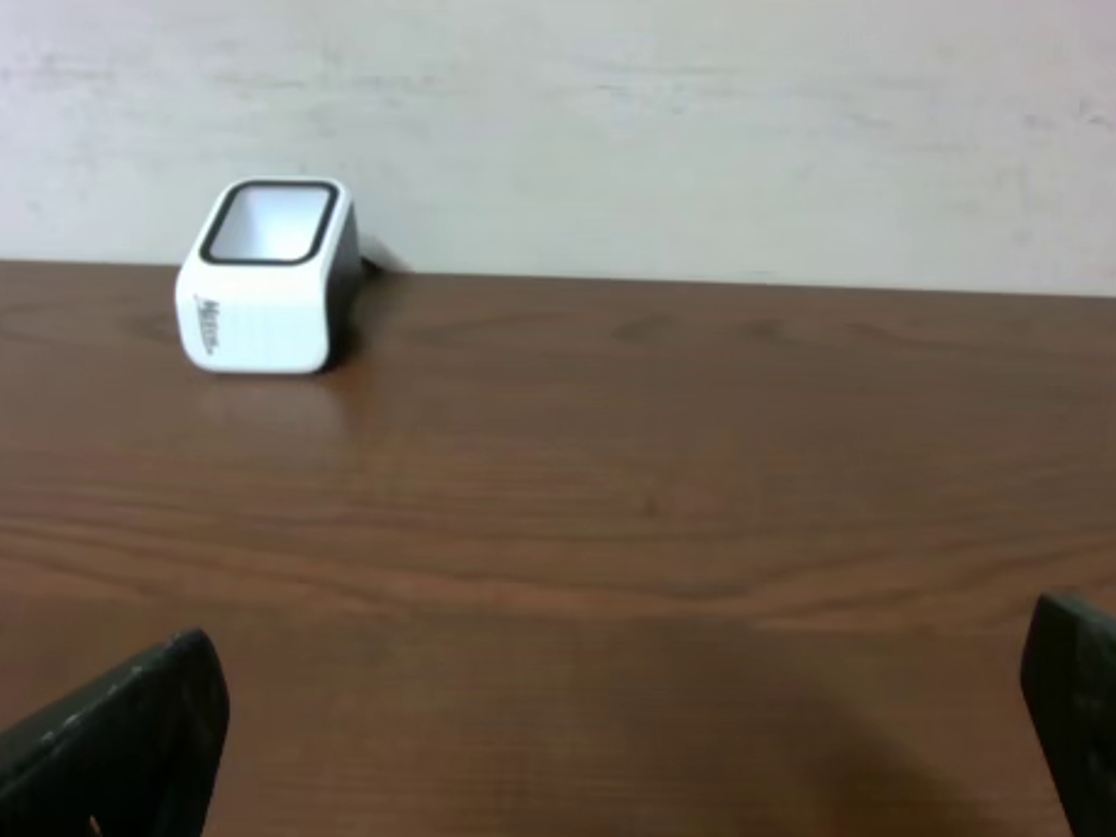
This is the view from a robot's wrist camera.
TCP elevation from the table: 0.167 m
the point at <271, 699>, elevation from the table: 0.000 m
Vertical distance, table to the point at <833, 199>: 0.072 m
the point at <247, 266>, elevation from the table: 0.068 m
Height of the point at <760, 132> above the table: 0.118 m
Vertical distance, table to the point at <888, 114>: 0.133 m
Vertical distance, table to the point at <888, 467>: 0.000 m
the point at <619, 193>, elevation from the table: 0.071 m
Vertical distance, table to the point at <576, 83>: 0.147 m
